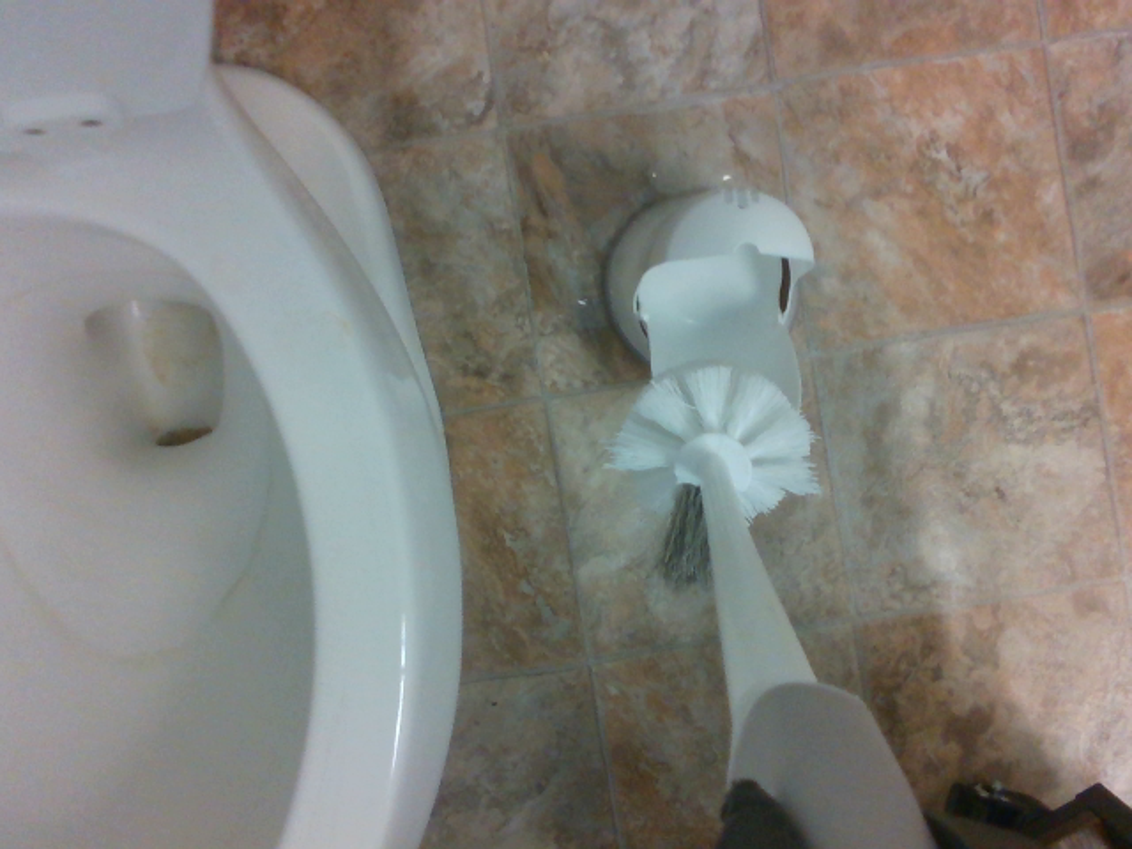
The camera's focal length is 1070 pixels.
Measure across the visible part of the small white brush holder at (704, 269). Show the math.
Physical size ≈ 13.2 cm
Edges: (608, 282), (796, 300)
Size in the image = √((796 − 608)² + (300 − 282)²) = 189 px
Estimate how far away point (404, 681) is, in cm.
39.6
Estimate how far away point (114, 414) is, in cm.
64.8
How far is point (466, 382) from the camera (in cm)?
77.5
